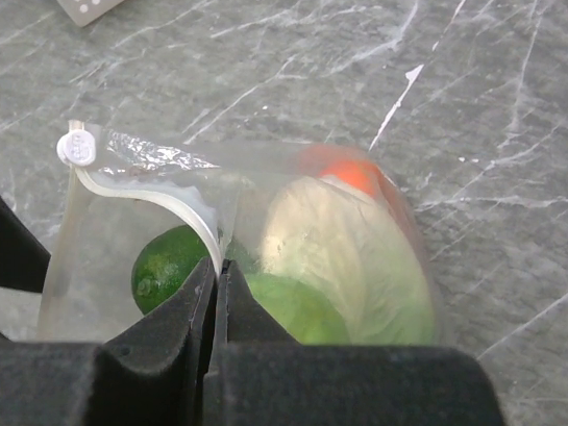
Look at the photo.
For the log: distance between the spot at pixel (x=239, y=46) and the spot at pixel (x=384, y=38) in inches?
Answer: About 5.4 in, straight-line.
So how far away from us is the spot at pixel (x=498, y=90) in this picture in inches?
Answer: It's 16.2 in away.
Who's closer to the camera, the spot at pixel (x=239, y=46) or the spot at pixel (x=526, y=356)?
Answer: That would be the spot at pixel (x=526, y=356).
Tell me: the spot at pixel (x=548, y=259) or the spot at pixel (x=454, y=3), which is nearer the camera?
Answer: Going with the spot at pixel (x=548, y=259).
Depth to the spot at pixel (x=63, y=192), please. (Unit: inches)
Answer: Close to 15.5 in.
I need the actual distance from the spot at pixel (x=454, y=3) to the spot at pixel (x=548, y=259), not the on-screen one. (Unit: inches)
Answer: It comes to 10.0 in.
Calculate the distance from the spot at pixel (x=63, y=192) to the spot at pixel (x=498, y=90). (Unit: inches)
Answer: I get 15.6 in.
